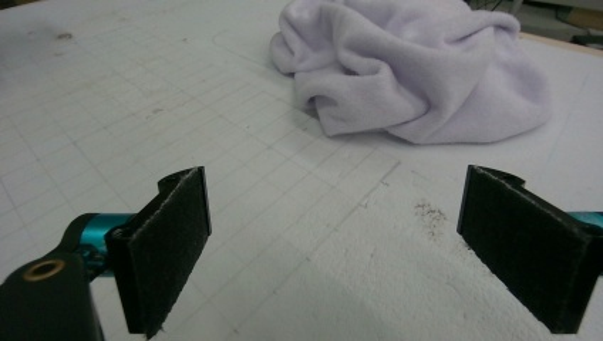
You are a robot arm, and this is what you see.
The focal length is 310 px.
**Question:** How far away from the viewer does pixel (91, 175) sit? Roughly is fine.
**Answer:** 21 centimeters

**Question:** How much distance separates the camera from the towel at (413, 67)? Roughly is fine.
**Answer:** 20 centimeters

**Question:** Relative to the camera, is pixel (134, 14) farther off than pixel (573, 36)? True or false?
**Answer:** false

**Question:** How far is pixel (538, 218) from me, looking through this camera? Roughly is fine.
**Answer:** 7 centimeters

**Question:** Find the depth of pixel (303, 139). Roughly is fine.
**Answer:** 23 centimeters

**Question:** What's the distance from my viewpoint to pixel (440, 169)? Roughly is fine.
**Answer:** 21 centimeters

